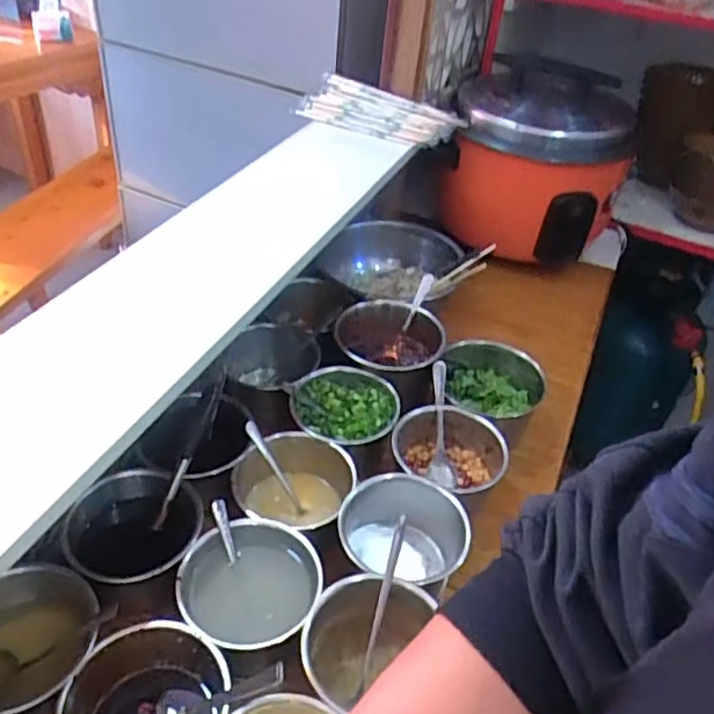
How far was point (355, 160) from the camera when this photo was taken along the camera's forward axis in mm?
1060

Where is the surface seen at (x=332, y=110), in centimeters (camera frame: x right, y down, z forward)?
(-4.0, -39.2, 107.4)

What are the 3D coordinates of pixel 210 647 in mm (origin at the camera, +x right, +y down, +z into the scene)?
(-127, 251, 583)

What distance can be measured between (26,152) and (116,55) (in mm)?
1304

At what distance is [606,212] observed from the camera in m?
1.220

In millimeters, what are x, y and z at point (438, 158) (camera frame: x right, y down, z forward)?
(133, -324, 1100)

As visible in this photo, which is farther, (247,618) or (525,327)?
(525,327)

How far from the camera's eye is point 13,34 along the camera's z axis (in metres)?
2.025

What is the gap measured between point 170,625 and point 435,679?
307 millimetres

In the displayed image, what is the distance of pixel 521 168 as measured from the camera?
1083 mm

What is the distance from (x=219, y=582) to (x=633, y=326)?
122.7cm

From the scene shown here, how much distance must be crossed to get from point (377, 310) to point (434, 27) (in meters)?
0.633

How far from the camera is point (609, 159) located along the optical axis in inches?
43.02

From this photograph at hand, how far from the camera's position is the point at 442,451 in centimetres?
84.5

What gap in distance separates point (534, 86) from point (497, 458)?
62.2 centimetres

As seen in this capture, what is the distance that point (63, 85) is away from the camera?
2037 millimetres

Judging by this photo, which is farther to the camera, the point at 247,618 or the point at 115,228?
the point at 115,228

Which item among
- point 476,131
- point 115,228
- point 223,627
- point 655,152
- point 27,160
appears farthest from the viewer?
point 27,160

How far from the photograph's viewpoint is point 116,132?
1.708 meters

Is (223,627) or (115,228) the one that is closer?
(223,627)

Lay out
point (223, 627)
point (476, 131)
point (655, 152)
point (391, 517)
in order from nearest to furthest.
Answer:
point (223, 627), point (391, 517), point (476, 131), point (655, 152)

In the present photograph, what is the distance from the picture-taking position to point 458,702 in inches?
14.30

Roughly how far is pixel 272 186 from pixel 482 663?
31.59 inches
